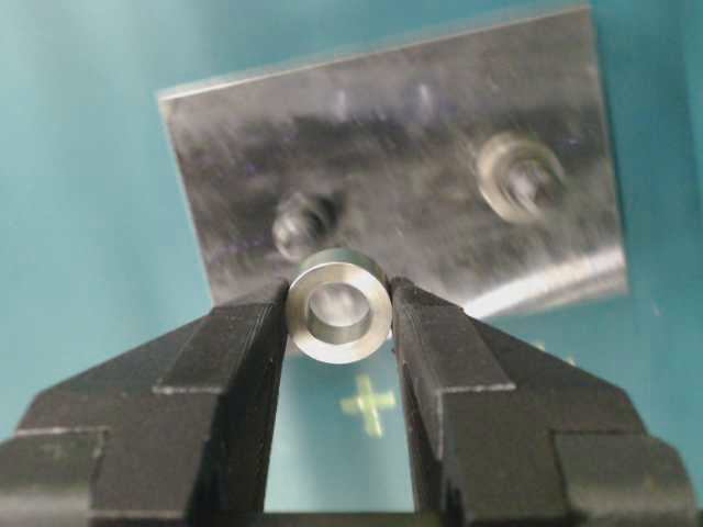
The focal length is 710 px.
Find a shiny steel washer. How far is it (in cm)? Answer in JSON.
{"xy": [339, 306], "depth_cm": 25.8}
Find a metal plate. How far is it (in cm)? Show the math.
Pixel: (417, 120)
Endpoints: (195, 232), (609, 148)
Size in pixels = sqrt((609 - 195)**2 + (232 - 148)**2) = 422 px
Actual size ~ 14.6 cm
Depth = focal length * actual size / size in pixels = 710 * 14.6 / 422 = 24.6 cm
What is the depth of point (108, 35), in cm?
26.2
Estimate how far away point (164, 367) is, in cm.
9.9
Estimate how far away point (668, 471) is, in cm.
7.9
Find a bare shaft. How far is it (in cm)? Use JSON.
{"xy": [303, 224], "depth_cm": 20.6}
